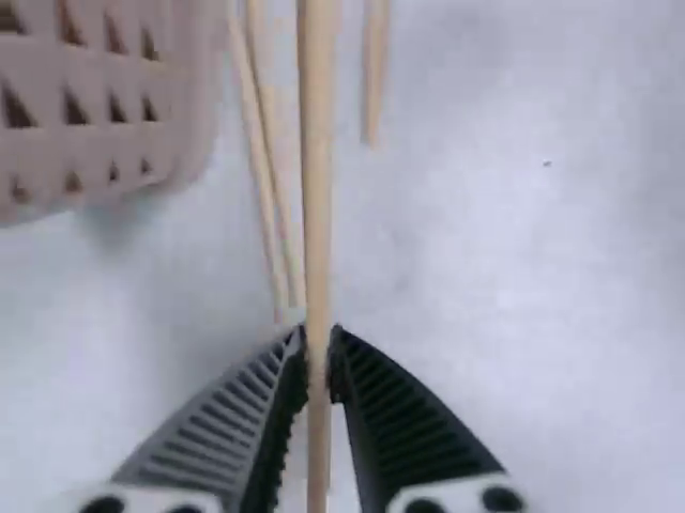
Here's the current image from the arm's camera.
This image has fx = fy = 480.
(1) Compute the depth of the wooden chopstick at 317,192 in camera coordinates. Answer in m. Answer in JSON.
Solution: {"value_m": 0.116}
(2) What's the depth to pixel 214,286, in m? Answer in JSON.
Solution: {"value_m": 0.192}
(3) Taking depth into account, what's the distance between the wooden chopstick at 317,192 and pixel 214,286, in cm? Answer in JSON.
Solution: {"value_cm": 9.3}
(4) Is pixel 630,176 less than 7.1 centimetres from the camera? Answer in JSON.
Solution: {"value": false}
